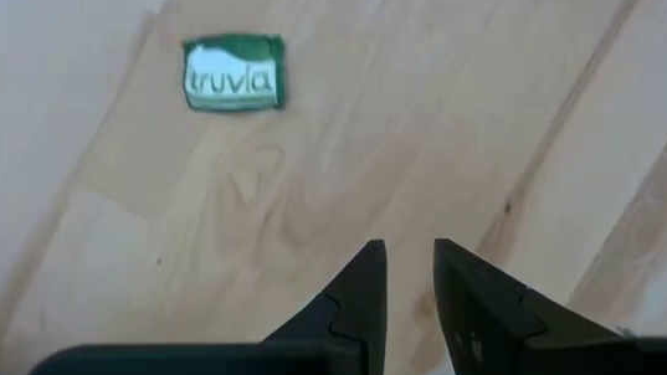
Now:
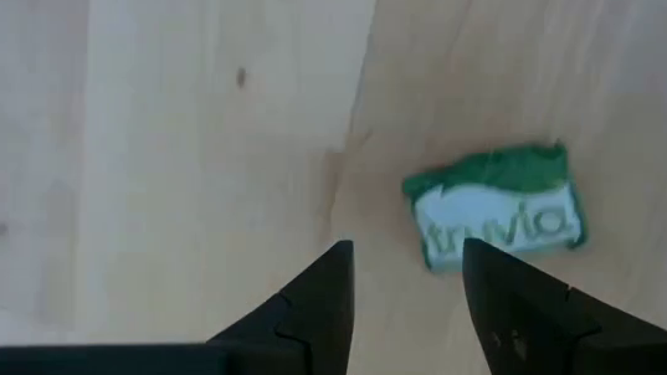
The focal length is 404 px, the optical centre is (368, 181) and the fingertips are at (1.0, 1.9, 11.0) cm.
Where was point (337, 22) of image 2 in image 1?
out of view
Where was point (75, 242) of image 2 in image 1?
out of view
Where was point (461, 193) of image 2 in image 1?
[214, 52]
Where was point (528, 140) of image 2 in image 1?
[264, 32]
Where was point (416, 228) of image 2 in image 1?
[184, 71]
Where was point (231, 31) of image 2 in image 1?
out of view
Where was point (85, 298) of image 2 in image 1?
out of view
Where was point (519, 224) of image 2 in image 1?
[245, 80]
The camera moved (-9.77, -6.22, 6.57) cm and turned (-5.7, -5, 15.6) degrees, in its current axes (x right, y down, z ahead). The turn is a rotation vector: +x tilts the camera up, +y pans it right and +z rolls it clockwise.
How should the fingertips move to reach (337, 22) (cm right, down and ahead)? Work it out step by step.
Match in image 1: out of view, so can't triangulate
Depth by eye ≈ 11.9 cm
Right of the camera = (x - centre x) × depth / focal length = (337 - 368) × 11.9 / 404 = -0.9 cm
Down from the camera = (y - centre y) × depth / focal length = (22 - 181) × 11.9 / 404 = -4.7 cm
From the fingertips = (right, down, depth) - fingertips = (-0.9, -4.7, 11.9) - (1.0, 1.9, 11.0) = (-1.9, -6.6, 0.9) cm
Between the fingers? no
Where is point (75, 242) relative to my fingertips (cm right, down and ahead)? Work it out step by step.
Match in image 1: out of view, so can't triangulate
Depth by eye ≈ 15.1 cm
Right of the camera ≈ -11.1 cm
Down from the camera ≈ 2.3 cm
From the fingertips = (right, down, depth) - fingertips = (-11.1, 2.3, 15.1) - (1.0, 1.9, 11.0) = (-12.1, 0.4, 4.1) cm
Between the fingers? no
